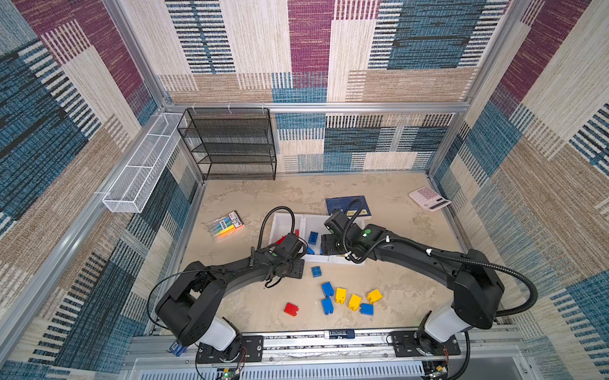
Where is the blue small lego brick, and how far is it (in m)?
(316, 271), 0.893 m
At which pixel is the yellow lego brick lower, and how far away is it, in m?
(355, 301), 0.815 m
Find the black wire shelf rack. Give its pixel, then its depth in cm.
(223, 143), 111.2 cm
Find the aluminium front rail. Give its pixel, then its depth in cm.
(277, 348), 76.5 cm
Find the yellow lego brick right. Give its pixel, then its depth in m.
(375, 296), 0.823 m
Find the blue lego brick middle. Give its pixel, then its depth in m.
(327, 288), 0.849 m
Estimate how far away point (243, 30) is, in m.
0.759
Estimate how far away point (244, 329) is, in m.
0.794
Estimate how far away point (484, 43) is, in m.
0.810
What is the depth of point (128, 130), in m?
0.775
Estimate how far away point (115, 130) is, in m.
0.722
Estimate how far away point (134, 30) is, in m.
0.759
